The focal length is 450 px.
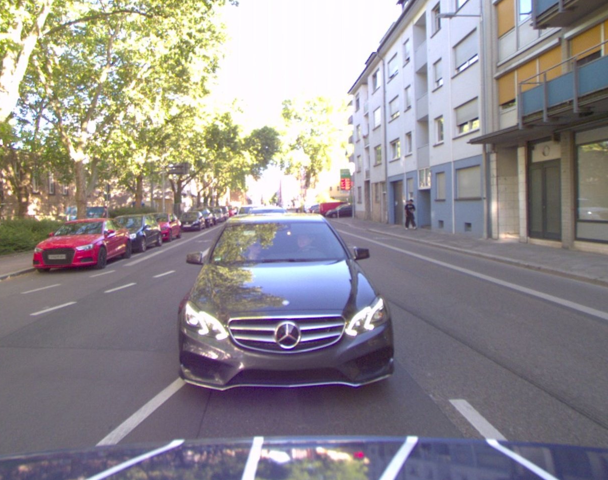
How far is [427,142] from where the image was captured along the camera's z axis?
2654 cm

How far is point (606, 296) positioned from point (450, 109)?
1440cm

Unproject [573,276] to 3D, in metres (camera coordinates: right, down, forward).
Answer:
(5.74, 0.74, 10.54)

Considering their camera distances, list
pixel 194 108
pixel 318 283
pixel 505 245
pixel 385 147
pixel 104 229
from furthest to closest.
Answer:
pixel 385 147
pixel 194 108
pixel 505 245
pixel 104 229
pixel 318 283

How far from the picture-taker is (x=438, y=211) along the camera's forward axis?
77.9 ft

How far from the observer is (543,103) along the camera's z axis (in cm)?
1226

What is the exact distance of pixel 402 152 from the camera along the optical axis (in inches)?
1156

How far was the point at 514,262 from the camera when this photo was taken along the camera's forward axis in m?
12.8

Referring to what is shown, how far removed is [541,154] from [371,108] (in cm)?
2361

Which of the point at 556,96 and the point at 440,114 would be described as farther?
the point at 440,114

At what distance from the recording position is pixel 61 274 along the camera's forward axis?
1233 centimetres

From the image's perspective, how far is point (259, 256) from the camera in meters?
5.82

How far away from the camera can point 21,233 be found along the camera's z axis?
668 inches

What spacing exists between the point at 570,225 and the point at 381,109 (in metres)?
22.3

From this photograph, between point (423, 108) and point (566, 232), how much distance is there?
43.9ft

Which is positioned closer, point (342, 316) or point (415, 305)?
point (342, 316)

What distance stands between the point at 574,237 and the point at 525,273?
3.17 m

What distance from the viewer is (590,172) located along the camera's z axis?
44.6 feet

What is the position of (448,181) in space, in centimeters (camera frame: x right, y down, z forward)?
(669, -286, 2228)

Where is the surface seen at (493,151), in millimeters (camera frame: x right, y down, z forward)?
(7011, -3402, 17774)

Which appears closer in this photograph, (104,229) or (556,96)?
(556,96)

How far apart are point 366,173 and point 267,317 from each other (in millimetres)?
37838

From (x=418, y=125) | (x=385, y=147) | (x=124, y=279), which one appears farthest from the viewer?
(x=385, y=147)
